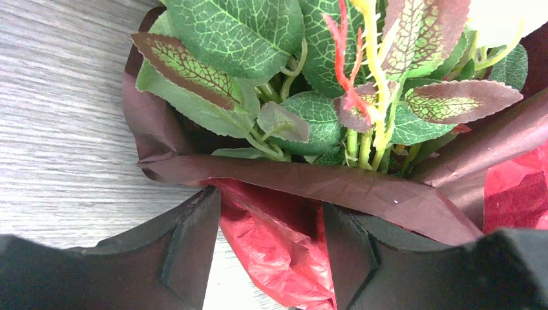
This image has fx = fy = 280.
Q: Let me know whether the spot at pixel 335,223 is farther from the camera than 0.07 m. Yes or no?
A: yes
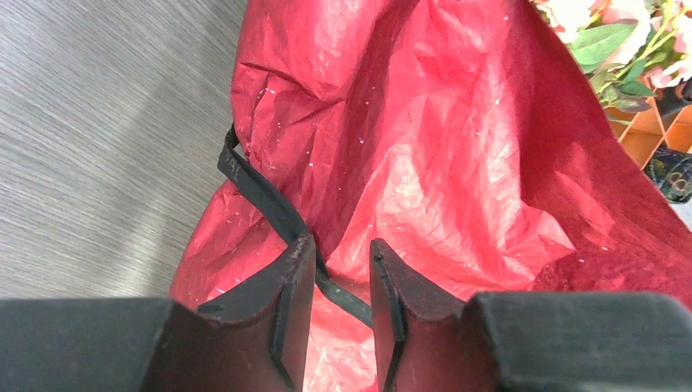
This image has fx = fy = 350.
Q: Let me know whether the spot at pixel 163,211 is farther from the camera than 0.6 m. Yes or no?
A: no
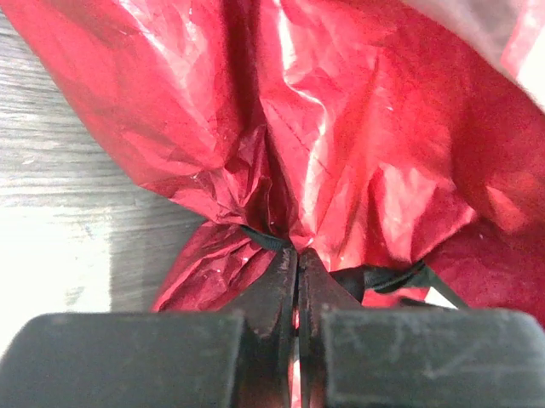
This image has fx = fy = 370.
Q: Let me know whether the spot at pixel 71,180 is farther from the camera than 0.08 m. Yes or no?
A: yes
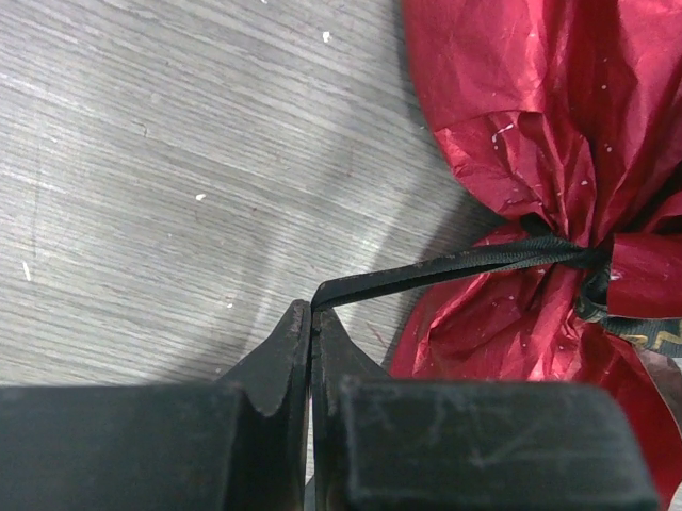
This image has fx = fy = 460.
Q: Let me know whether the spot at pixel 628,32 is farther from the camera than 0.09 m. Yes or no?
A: yes
